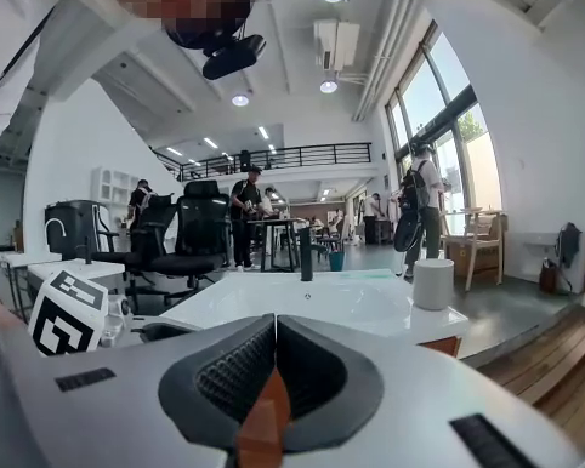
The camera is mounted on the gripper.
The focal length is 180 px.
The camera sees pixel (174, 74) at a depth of 4.4 metres.
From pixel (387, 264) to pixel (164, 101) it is 9.7 metres.
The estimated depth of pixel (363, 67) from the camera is 4.5 metres.
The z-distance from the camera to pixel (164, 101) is 5.5 metres.
